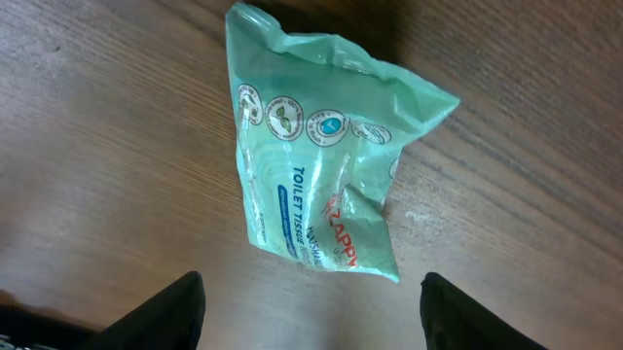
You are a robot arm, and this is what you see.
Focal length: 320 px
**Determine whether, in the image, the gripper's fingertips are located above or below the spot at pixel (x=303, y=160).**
Below.

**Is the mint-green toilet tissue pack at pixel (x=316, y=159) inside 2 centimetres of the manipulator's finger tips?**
No.

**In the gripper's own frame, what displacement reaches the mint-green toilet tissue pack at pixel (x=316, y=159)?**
Right: 0.3 centimetres, up: 3.0 centimetres, forward: 2.9 centimetres.

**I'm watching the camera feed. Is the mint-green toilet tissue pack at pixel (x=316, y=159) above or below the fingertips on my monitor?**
Above.

